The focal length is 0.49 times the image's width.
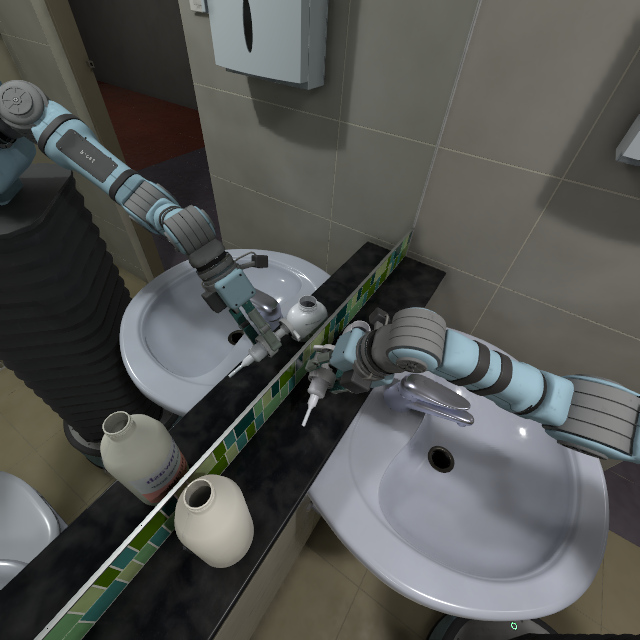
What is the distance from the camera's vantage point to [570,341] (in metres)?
0.90

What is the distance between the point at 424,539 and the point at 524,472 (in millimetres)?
305

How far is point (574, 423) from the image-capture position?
1.245 ft

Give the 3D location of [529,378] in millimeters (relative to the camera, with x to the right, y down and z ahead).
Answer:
(247, 69, 388)

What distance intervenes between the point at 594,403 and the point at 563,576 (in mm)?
401

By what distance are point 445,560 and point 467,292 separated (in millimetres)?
685

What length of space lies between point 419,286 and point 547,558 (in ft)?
2.09

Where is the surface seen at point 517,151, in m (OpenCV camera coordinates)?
(0.433, -0.369, 0.721)

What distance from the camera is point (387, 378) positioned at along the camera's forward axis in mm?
456

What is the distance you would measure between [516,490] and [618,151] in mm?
715

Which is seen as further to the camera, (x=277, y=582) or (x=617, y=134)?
(x=277, y=582)

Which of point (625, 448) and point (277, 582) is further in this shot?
point (277, 582)

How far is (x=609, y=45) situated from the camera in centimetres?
56.4

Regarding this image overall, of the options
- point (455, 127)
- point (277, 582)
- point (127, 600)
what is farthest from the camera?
point (277, 582)

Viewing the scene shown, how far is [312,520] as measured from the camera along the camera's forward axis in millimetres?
1180

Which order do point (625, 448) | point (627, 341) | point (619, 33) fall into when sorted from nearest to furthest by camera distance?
1. point (625, 448)
2. point (619, 33)
3. point (627, 341)

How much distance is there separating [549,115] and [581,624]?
67.01 inches

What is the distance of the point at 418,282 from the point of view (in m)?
0.94

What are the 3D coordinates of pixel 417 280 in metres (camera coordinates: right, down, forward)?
(0.282, -0.114, 0.950)

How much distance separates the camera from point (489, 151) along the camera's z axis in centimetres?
75.0

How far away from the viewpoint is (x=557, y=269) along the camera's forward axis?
0.82 metres

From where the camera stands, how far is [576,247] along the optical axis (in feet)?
2.51
